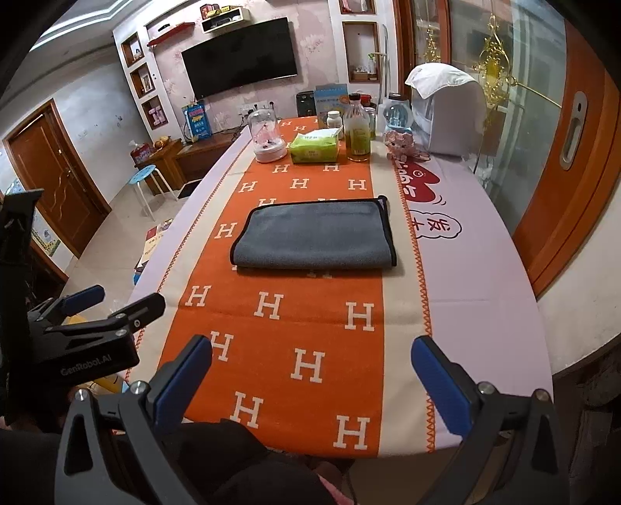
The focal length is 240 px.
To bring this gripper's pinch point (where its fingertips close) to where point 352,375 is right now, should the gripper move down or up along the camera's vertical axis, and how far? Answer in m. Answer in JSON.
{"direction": "down", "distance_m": 0.114}

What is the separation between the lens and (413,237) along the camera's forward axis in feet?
1.430

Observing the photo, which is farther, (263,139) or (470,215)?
(263,139)

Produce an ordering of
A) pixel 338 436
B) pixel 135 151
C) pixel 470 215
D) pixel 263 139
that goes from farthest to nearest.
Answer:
pixel 135 151 > pixel 263 139 > pixel 470 215 > pixel 338 436

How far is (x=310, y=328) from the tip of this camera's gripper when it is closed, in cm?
23.4

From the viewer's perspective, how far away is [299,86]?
1.781m

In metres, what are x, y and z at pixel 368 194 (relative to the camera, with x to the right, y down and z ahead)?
(0.136, -0.174, 0.538)

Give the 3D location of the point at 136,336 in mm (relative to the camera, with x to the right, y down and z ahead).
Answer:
(-361, 143, 376)

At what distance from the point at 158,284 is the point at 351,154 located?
0.612m

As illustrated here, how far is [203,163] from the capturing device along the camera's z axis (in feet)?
7.093

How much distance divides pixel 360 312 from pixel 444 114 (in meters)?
0.622

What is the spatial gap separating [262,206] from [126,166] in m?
3.760

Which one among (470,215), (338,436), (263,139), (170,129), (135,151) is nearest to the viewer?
(338,436)

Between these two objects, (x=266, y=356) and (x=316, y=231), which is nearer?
(x=266, y=356)

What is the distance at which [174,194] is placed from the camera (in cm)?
211.8

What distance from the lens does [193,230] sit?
0.550 m

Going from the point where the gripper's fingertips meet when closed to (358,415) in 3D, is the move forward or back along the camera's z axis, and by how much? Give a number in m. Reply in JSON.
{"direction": "forward", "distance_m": 0.137}

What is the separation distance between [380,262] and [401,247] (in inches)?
2.96

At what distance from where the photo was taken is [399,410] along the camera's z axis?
0.856 ft

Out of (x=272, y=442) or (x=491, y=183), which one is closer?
(x=272, y=442)

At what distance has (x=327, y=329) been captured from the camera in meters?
0.351

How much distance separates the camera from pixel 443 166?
594 mm

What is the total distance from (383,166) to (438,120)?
0.791ft

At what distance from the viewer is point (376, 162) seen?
0.624 metres

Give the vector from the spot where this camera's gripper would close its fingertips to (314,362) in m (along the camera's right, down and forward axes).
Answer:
(0.002, 0.101, 0.193)

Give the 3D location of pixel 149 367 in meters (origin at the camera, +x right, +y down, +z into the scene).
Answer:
(-0.300, 0.186, 0.335)

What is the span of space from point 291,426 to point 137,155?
2868mm
